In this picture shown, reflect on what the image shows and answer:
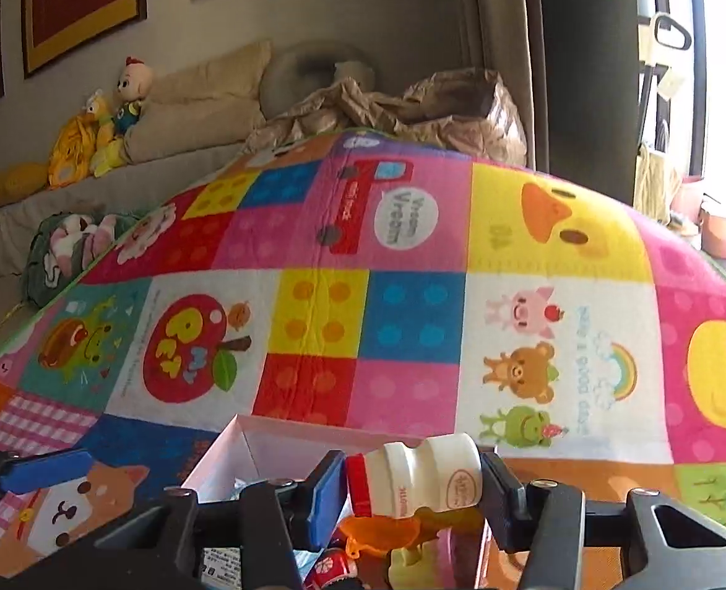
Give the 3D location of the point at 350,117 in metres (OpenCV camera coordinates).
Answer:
(-0.026, -0.307, 0.761)

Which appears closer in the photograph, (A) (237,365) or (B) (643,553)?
(B) (643,553)

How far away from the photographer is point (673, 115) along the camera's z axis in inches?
111.25

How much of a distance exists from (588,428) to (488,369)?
0.358ft

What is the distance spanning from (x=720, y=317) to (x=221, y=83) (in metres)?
1.31

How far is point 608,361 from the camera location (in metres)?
0.39

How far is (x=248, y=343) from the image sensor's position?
0.49m

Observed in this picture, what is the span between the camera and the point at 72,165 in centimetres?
142.9

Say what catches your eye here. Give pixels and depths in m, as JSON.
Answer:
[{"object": "box", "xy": [244, 446], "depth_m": 0.344}, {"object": "small white bottle", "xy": [416, 478], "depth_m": 0.114}]

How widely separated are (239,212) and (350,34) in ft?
2.84

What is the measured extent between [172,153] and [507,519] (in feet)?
4.46

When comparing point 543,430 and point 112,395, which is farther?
point 112,395

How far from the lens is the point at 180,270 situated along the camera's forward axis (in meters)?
0.56

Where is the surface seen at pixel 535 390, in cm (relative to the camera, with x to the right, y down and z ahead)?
(15.6, 8.6, 39.4)

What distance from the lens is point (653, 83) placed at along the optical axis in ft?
3.63

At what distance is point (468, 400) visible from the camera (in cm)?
40.6

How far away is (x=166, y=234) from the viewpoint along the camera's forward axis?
24.38 inches

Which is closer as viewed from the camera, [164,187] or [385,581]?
[385,581]
